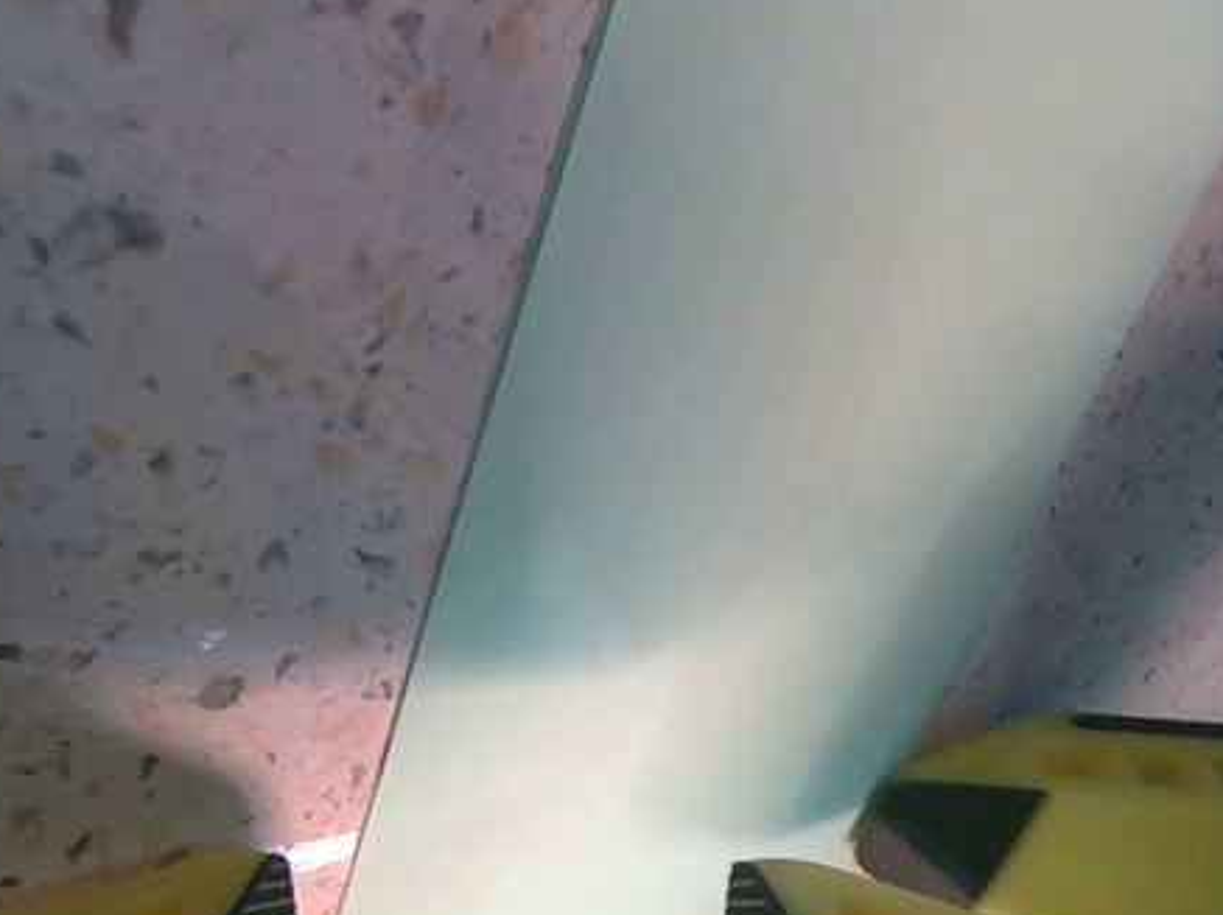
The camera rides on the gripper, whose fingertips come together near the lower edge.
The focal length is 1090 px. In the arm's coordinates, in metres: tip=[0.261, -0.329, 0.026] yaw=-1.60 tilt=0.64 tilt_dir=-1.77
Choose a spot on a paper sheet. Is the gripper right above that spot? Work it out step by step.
Paper sheet: at (922, 88)
Going straight down, the gripper lands at: (417, 796)
Gap right in the picture ≈ 0.055 m
Gap up in the picture ≈ 0.058 m
Picture right, in the arm's axes = (cos(yaw), sin(yaw)) = (cos(-1.60), sin(-1.60)) = (-0.029, -1.000)
Picture up, in the arm's axes = (-sin(yaw), cos(yaw)) = (1.000, -0.029)
Move = gap right × picture right + gap up × picture up = 0.055 × (-0.029, -1.000) + 0.058 × (1.000, -0.029) = (0.056, -0.057) m
Goal = tip + move = (0.261, -0.329) + (0.056, -0.057) = (0.317, -0.386) m
Distance to move = √(0.056² + (-0.057)²) = 0.080 m
Lined up (within 0.02 m)? 0.080 ≥ 0.02, so no
